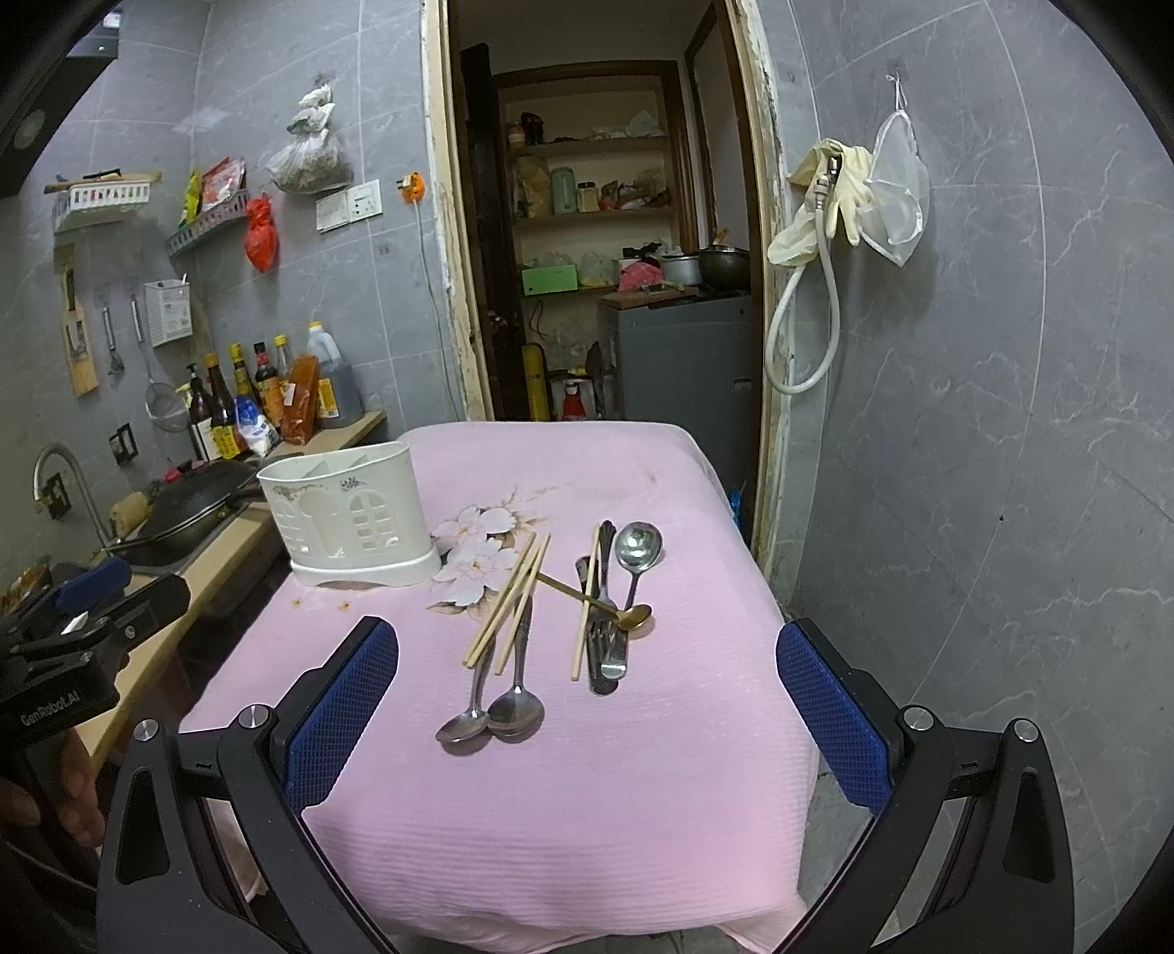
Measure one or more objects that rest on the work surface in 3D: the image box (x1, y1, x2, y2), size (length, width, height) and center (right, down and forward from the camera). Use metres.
- metal spoon: [435, 637, 495, 745], [0.081, 0.030, 0.018], [-0.075, 0.152, 0.278] m
- metal spoon: [488, 596, 544, 738], [0.112, 0.037, 0.015], [-0.052, 0.140, 0.300] m

